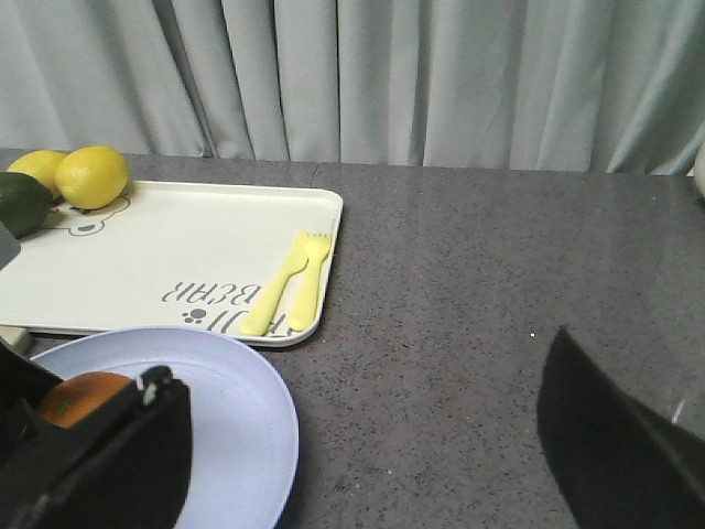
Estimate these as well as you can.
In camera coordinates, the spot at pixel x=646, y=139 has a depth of 69 cm.
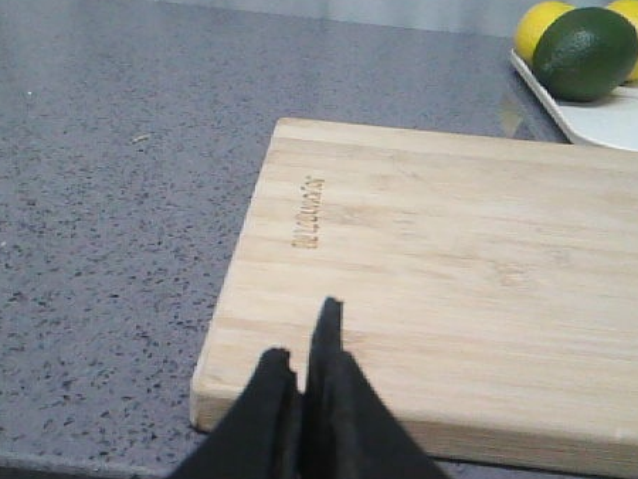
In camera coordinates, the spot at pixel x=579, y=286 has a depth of 26 cm.
